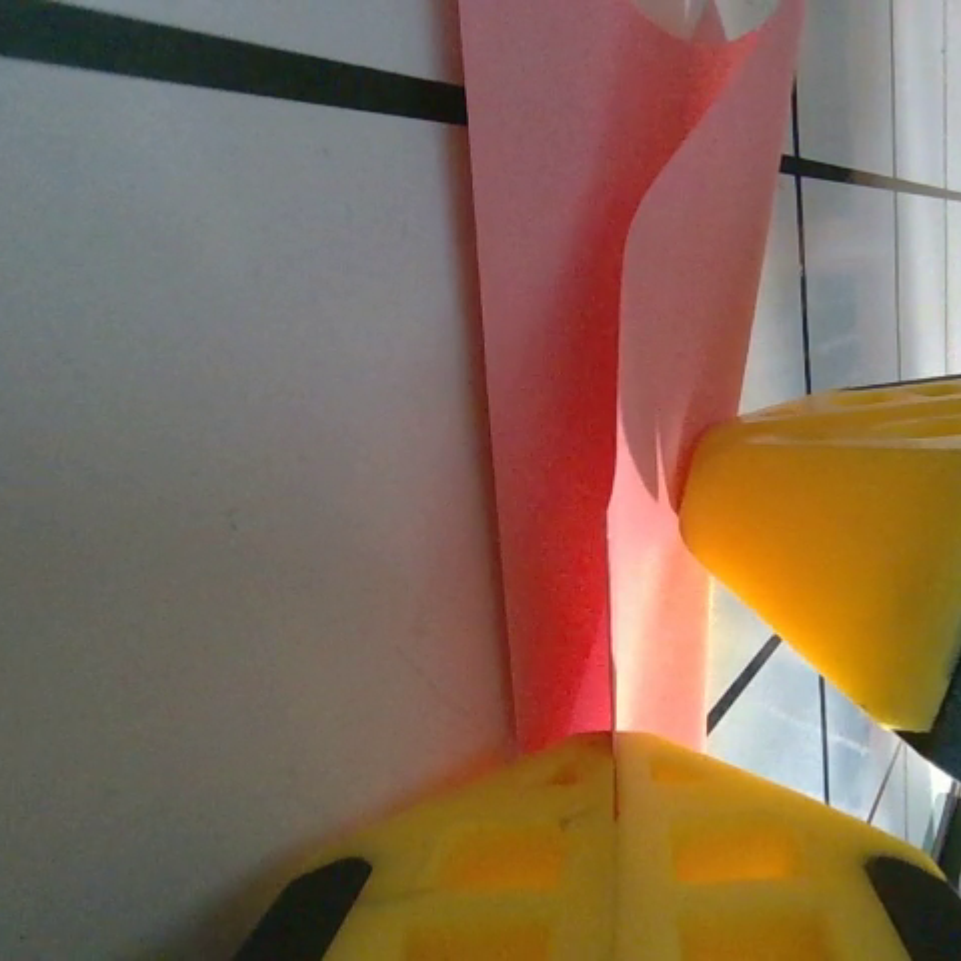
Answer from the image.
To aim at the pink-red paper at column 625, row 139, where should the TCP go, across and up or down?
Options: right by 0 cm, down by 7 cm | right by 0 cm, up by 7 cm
right by 0 cm, up by 7 cm
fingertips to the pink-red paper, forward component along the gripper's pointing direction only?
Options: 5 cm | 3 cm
5 cm
